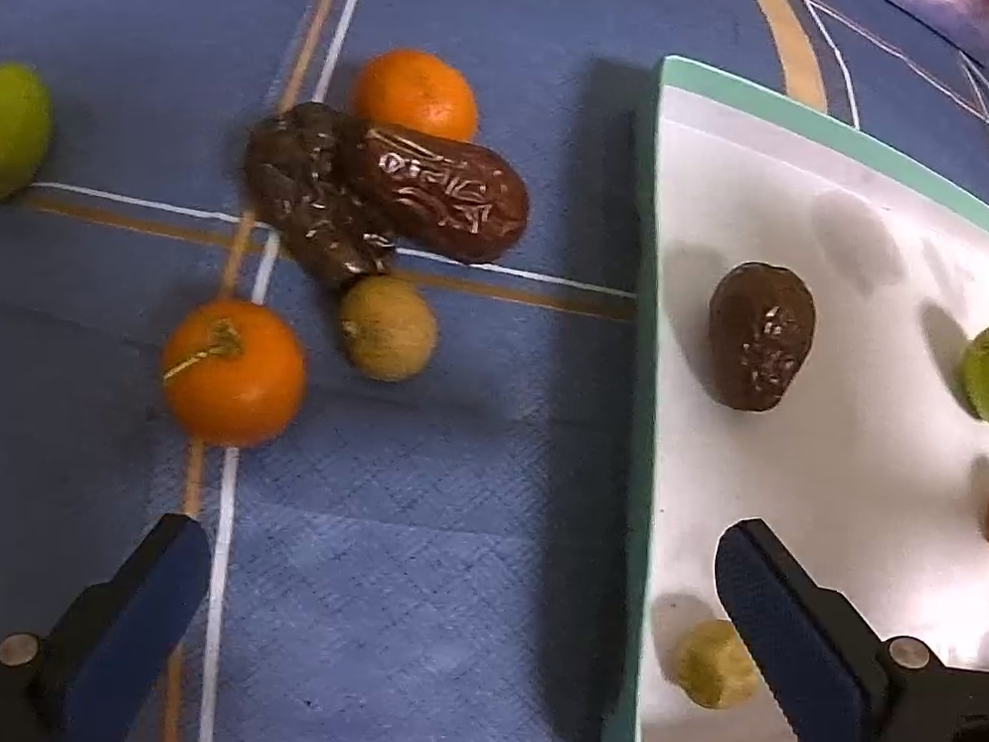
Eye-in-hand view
<question>Packing a shelf left to right in the order shown in the photo, does the orange at 229,364 go in after or before the rough round brownish fruit at 758,315?</question>
<answer>before</answer>
<question>Suppose the frame were flipped horizontally; would the small yellow-brown fruit at 389,328 then be leftward of the rough round brownish fruit at 758,315?</question>
<answer>no</answer>
<question>If a tracker's offset is estimated x minus true x (rightward positive), and it put the estimate on the orange at 229,364 when the truth was the small yellow-brown fruit at 389,328, is the offset positive or negative?</question>
<answer>negative</answer>
